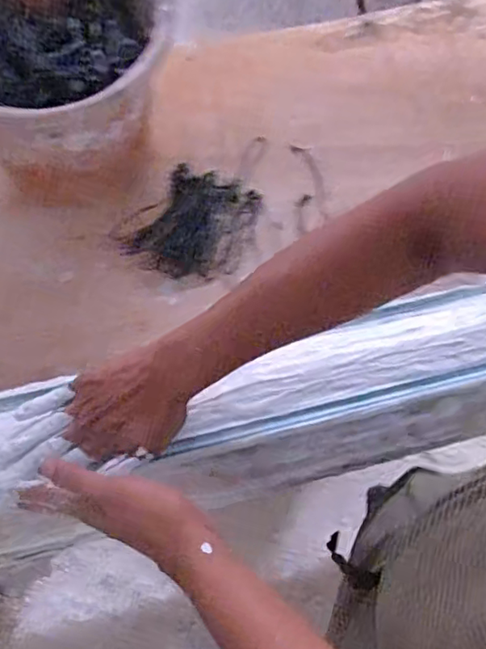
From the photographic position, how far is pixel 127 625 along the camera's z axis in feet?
4.186

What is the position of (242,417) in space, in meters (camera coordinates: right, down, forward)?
(-0.002, 0.094, 0.574)

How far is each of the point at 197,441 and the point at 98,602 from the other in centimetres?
92.6

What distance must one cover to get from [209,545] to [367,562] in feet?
0.823

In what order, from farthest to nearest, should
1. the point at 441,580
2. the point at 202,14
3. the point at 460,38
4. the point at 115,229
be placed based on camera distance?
the point at 202,14 → the point at 460,38 → the point at 115,229 → the point at 441,580

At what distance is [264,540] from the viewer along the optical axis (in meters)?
1.363

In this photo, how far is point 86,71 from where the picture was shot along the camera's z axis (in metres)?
0.605

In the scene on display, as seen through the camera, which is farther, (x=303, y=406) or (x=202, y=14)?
(x=202, y=14)

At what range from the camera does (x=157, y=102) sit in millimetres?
787

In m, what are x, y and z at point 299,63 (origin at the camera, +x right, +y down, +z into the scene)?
(0.074, -0.351, 0.858)

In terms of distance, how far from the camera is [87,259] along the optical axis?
0.705 m

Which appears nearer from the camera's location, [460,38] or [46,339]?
[46,339]

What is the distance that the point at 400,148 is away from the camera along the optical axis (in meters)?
0.822

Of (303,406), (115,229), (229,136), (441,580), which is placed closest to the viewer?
(441,580)

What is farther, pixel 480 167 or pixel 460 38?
pixel 460 38

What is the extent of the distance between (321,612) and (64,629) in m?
0.595

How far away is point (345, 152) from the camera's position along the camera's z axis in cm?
80.8

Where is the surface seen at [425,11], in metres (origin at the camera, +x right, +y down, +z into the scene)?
(0.258, -0.439, 0.913)

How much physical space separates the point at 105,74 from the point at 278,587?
116.2 cm

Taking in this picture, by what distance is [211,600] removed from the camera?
368 millimetres

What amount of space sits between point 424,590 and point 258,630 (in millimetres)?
128

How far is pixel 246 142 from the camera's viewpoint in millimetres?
798

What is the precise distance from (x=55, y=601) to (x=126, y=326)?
88.7 cm
